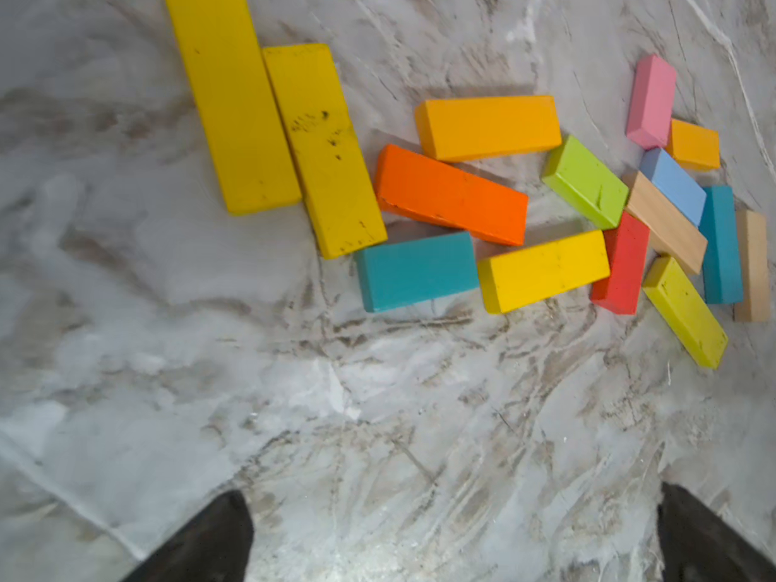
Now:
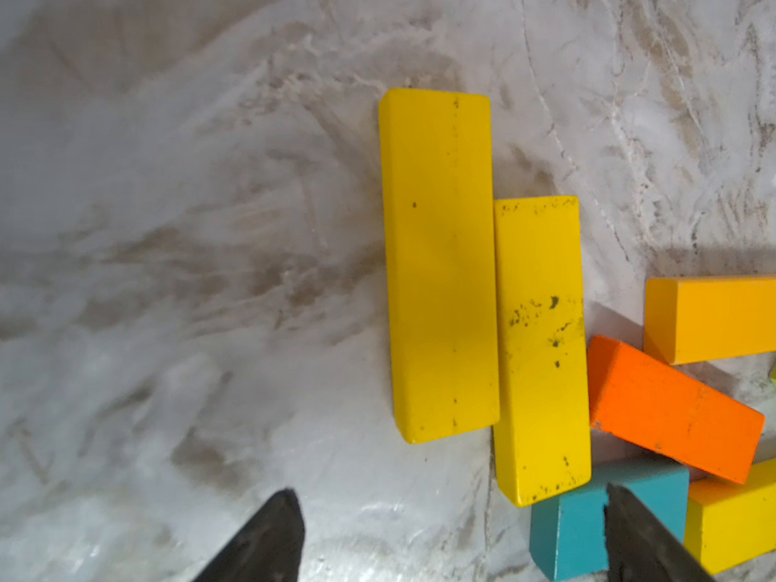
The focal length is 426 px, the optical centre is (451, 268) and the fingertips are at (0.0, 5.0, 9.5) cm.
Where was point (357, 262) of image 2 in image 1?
[173, 107]
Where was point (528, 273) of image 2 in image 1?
[298, 96]
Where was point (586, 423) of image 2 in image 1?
[374, 199]
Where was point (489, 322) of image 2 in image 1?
[275, 130]
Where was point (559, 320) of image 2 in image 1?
[332, 127]
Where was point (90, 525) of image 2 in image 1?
[5, 292]
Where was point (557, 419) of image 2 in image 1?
[348, 195]
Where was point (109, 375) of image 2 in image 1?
out of view
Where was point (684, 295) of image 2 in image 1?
[432, 108]
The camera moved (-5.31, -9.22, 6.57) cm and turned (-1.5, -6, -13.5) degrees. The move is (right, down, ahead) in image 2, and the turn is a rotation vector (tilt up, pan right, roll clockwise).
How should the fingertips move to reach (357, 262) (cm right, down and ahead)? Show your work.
Match in image 1: (173, 107)
Lens distortion: small
With the camera's turn undone = (173, 107) rotated by (1.5, 6, 13.5) degrees = (273, 50)
Shift in y = 50 - 262 = -212 px
Pixels from centre = 50 - 268 = -218 px
Depth = (focal length * move down - pixels from centre * move ahead) / shift = (426 * (-9.22) - (-218) * 6.57) / (-212) = (-3927.72 - (-1432.26)) / (-212) = -2495.46 / (-212) = 11.8 cm
Right of the camera = (x - centre x) * depth / focal length = (357 - 451) * 11.8 / 426 = -2.6 cm
Down from the camera = (y - centre y) * depth / focal length = (262 - 268) * 11.8 / 426 = -0.2 cm
Offset = (right, down, depth) - fingertips = (-2.6, -0.2, 11.8) - (0.0, 5.0, 9.5) = (-2.6, -5.2, 2.3) cm
Between the fingers? no
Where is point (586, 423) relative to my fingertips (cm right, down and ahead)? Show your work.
Match in image 1: (374, 199)
Lens distortion: small
With the camera's turn undone = (374, 199) rotated by (1.5, 6, 13.5) degrees = (438, 178)
Shift in y = 178 - 423 = -245 px
Pixels from centre = 178 - 268 = -90 px
Depth = (focal length * move down - pixels from centre * move ahead) / shift = (426 * (-9.22) - (-90) * 6.57) / (-245) = (-3927.72 - (-591.3)) / (-245) = -3336.42 / (-245) = 13.6 cm
Right of the camera: about 4.3 cm
Down from the camera: about 4.6 cm
Offset = (right, down, depth) - fingertips = (4.3, 4.6, 13.6) - (0.0, 5.0, 9.5) = (4.3, -0.4, 4.1) cm
Between the fingers? no
